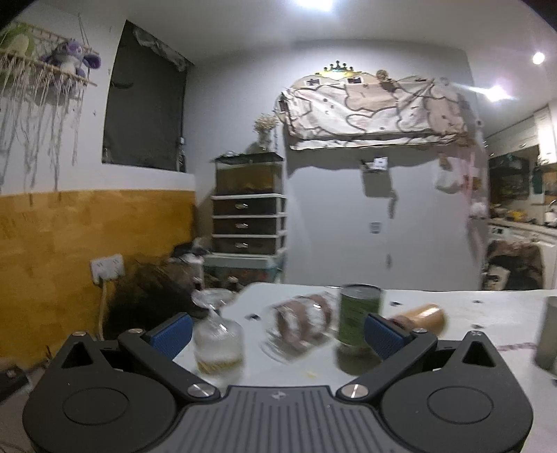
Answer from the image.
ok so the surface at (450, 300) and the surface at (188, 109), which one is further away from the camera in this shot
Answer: That's the surface at (188, 109).
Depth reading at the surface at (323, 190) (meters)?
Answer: 1.28m, roughly.
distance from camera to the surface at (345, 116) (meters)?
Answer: Roughly 1.14m from the viewpoint.
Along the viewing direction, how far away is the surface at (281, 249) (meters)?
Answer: 1.28m or so.
